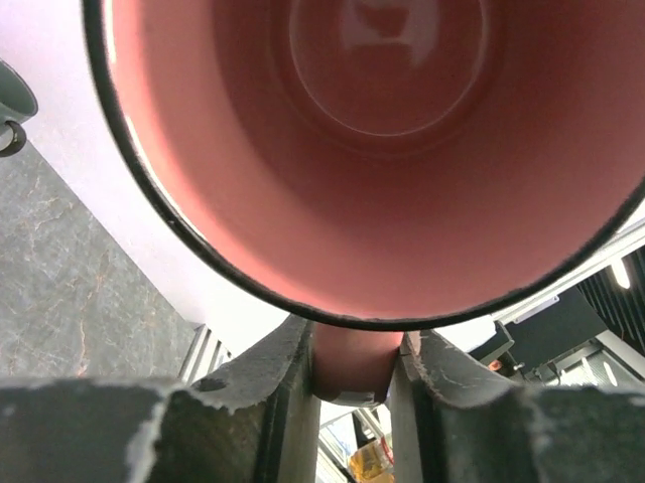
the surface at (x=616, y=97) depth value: 7.0 centimeters
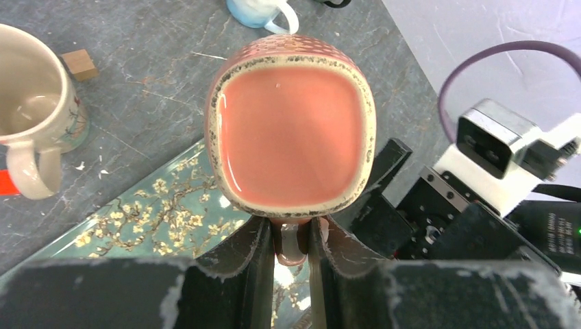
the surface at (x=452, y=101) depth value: 65.1 centimeters
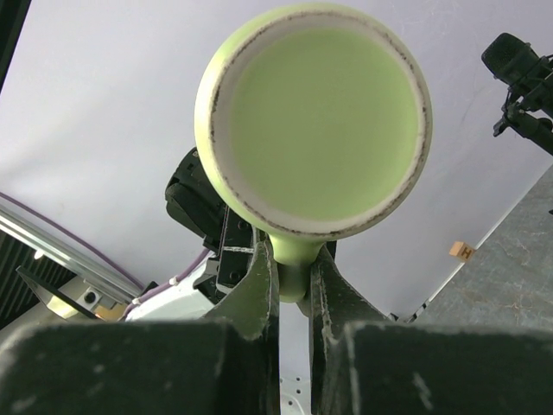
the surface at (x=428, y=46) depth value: 62.7 centimeters
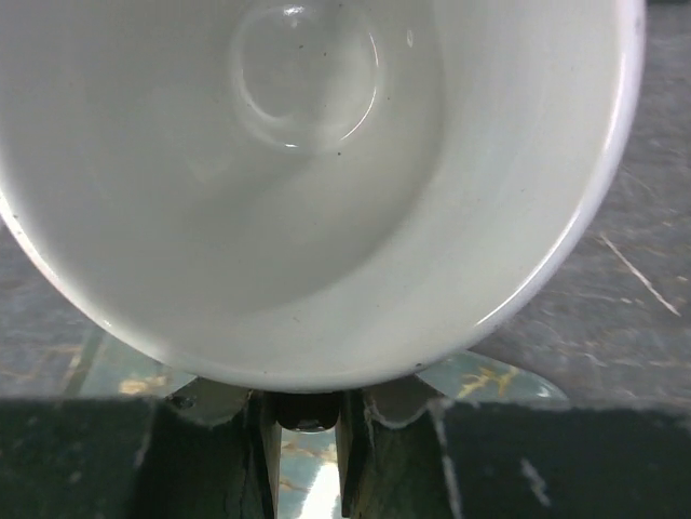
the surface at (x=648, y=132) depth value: 35.3 centimeters
